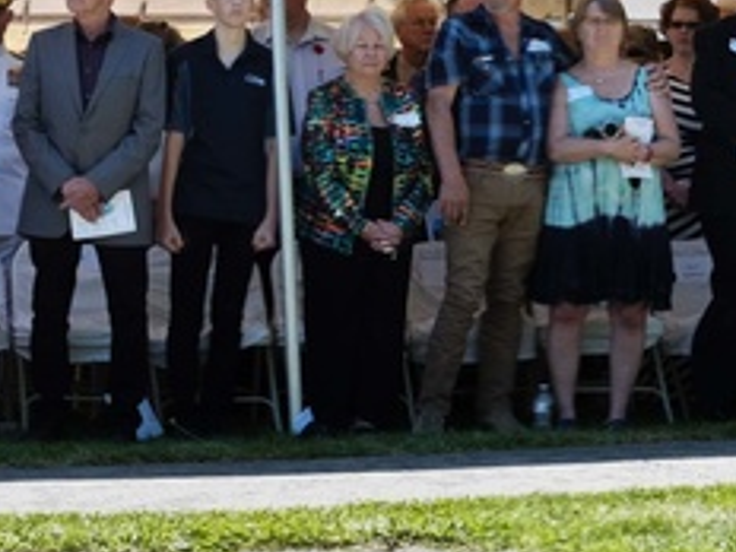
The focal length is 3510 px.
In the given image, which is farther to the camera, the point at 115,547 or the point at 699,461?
the point at 699,461

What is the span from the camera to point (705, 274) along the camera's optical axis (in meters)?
14.3

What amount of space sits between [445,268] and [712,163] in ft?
3.58

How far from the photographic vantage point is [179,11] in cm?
2037

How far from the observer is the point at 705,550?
8179 mm

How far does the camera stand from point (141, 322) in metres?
12.7

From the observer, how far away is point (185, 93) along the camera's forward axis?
1265 cm

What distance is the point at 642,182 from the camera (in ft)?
42.4

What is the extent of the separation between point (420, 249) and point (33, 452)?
8.50 ft

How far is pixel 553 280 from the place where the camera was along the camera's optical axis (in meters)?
12.8

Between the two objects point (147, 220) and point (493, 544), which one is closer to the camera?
point (493, 544)

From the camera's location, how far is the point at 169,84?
12.8 m

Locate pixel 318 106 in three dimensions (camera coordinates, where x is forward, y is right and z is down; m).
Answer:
(12.74, -0.18, -0.62)

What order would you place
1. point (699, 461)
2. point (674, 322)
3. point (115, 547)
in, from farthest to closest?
1. point (674, 322)
2. point (699, 461)
3. point (115, 547)

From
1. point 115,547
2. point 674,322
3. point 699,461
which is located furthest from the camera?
point 674,322

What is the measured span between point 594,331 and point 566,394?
28.7 inches

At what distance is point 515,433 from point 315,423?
764 mm

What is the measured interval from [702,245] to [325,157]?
2264mm

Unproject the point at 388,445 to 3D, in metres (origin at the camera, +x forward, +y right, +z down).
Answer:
(11.98, 0.07, 0.58)

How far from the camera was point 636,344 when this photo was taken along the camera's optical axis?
13.2 meters

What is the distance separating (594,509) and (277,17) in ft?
11.6

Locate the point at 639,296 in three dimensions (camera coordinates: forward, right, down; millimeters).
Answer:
(12884, 997, 76)
